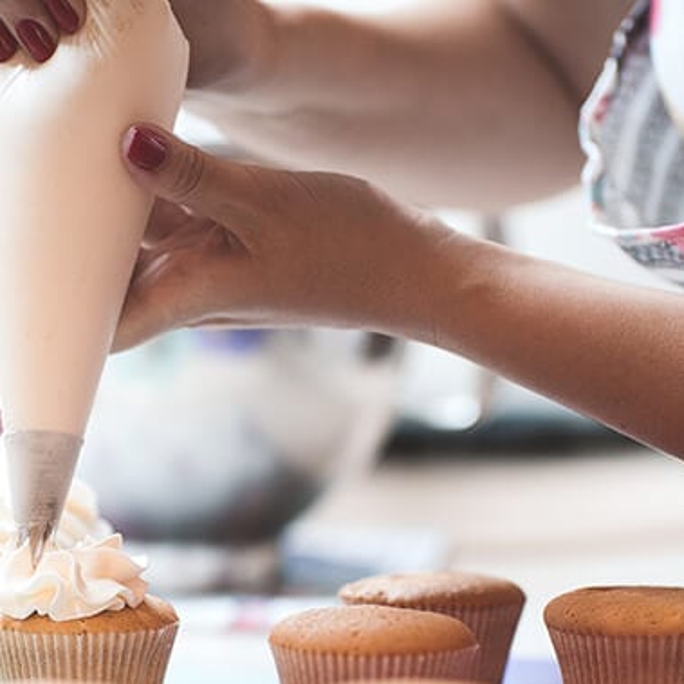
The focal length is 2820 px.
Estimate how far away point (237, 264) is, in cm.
98.1
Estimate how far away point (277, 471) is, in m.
1.408
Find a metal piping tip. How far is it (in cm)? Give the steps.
Pixel: (40, 482)
Opposite edges: (33, 565), (44, 430)
Size in the image = sqrt((44 - 33)**2 + (565 - 430)**2) = 135 px
True size ~ 4.6 cm
Depth = focal length * true size / size in the image = 2820 * 4.6 / 135 = 96.1 cm
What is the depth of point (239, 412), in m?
1.376
